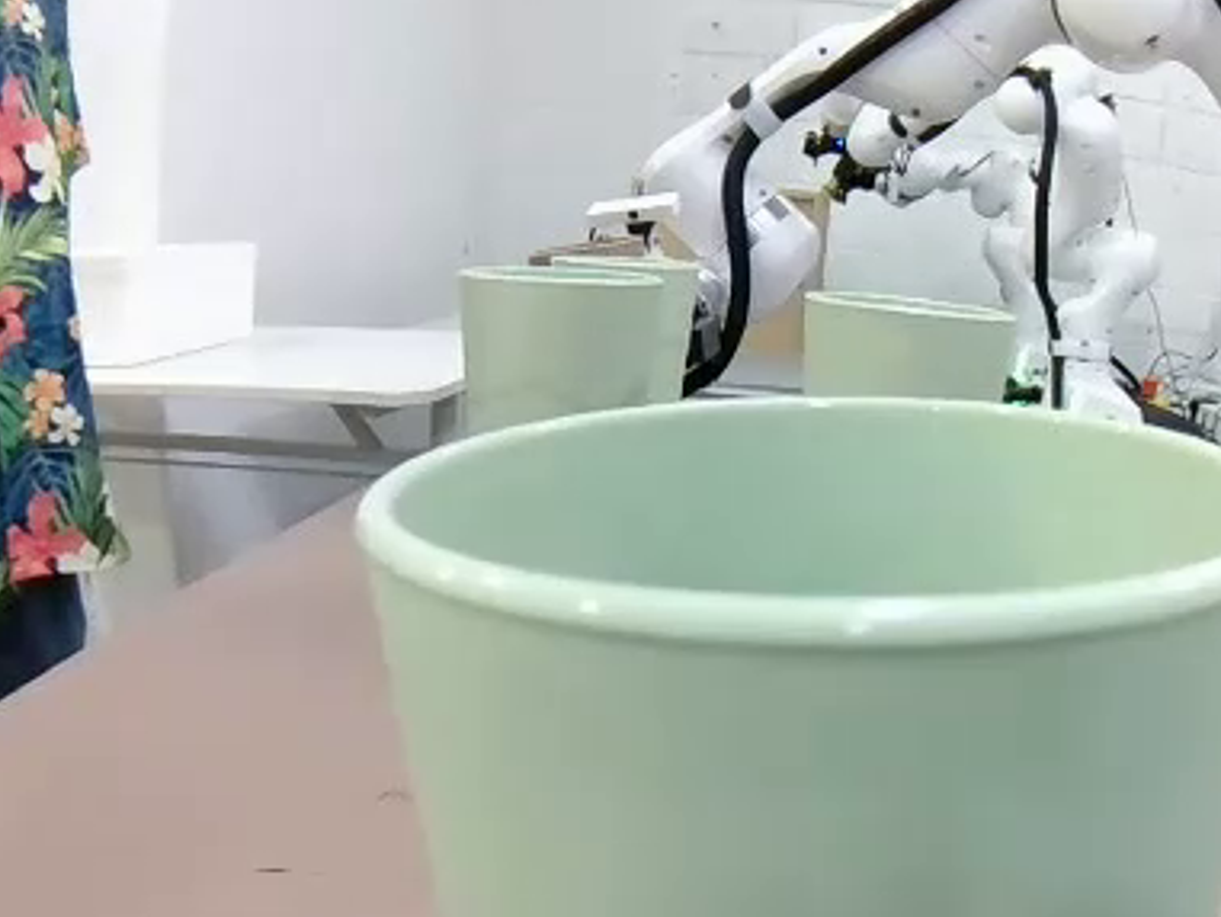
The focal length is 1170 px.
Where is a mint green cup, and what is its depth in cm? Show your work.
Pixel: (562, 338)
Opposite edges: (467, 352), (665, 338)
Apparent size = √((665 − 467)² + (352 − 338)²) = 198 px
Physical size ≈ 8.4 cm
Distance from the camera = focal length × physical size / apparent size = 1170 × 8.4 / 198 = 49.6 cm
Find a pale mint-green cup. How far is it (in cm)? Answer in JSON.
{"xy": [831, 726], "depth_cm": 6.5}
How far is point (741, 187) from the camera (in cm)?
100.0
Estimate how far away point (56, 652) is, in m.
0.78
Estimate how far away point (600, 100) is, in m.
3.45
